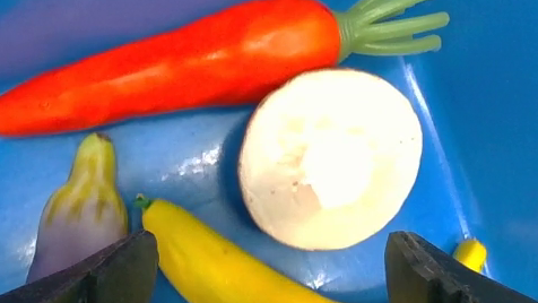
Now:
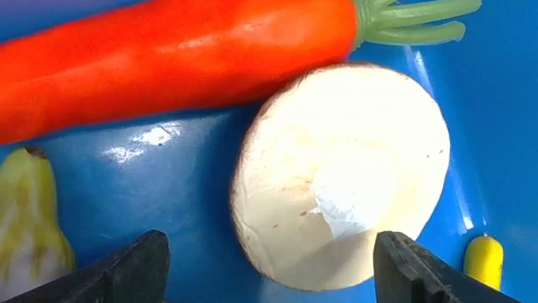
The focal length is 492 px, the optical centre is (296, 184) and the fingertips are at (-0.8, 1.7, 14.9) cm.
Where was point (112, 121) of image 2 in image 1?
[155, 113]
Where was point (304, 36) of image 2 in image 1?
[296, 49]
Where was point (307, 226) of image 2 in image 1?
[299, 194]
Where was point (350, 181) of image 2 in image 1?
[334, 160]
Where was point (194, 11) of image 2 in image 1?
[214, 33]
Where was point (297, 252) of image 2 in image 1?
[292, 215]
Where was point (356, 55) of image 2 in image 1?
[345, 63]
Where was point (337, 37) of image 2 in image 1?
[323, 49]
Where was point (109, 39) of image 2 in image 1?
[153, 54]
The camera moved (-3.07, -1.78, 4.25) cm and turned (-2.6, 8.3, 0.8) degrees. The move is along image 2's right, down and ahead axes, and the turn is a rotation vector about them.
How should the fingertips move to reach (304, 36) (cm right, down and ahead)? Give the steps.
Same point in image 1: (296, 49)
Lens distortion: small
With the camera's turn undone = (296, 49) rotated by (2.6, -8.3, -0.8) degrees = (222, 24)
Disparity in x = 222 - 304 = -82 px
Pixels from centre = 222 - 296 = -74 px
Depth = (focal length * move right - pixels from centre * move ahead) / disparity = (492 * (-3.07) - (-74) * 4.25) / (-82) = (-1510.44 - (-314.5)) / (-82) = -1195.94 / (-82) = 14.6 cm
Right of the camera = (x - centre x) * depth / focal length = (304 - 296) * 14.6 / 492 = 0.2 cm
Down from the camera = (y - centre y) * depth / focal length = (36 - 184) * 14.6 / 492 = -4.4 cm
Offset = (right, down, depth) - fingertips = (0.2, -4.4, 14.6) - (-0.8, 1.7, 14.9) = (1.0, -6.1, -0.3) cm
Would closing now pinch that exact spot? no
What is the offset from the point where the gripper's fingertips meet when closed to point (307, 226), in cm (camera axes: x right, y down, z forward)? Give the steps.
Same point in image 1: (299, 194)
Lens distortion: small
With the camera's turn undone = (299, 194) rotated by (2.6, -8.3, -0.8) degrees = (227, 172)
Disparity in x = 227 - 307 = -80 px
Pixels from centre = 227 - 296 = -69 px
Depth = (focal length * move right - pixels from centre * move ahead) / disparity = (492 * (-3.07) - (-69) * 4.25) / (-80) = (-1510.44 - (-293.25)) / (-80) = -1217.19 / (-80) = 15.2 cm
Right of the camera = (x - centre x) * depth / focal length = (307 - 296) * 15.2 / 492 = 0.3 cm
Down from the camera = (y - centre y) * depth / focal length = (226 - 184) * 15.2 / 492 = 1.3 cm
Offset = (right, down, depth) - fingertips = (0.3, 1.3, 15.2) - (-0.8, 1.7, 14.9) = (1.1, -0.4, 0.3) cm
Would closing now pinch that exact spot? yes
